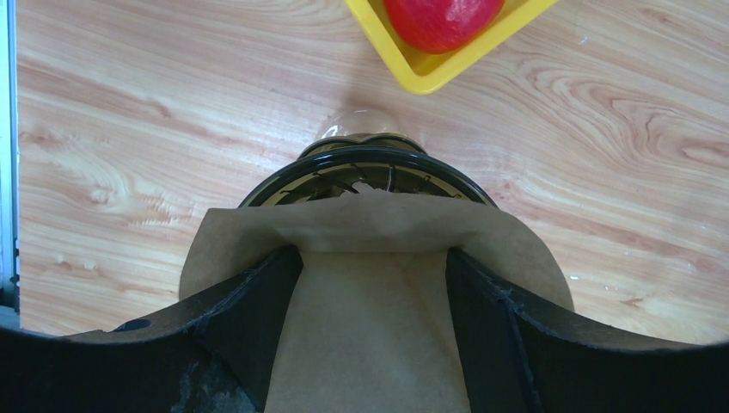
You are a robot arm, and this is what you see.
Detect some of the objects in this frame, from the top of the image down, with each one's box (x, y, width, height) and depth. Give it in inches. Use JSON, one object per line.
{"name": "red fruit", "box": [384, 0, 121, 54], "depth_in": 9.1}
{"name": "yellow plastic tray", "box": [346, 0, 212, 95], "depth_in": 10.1}

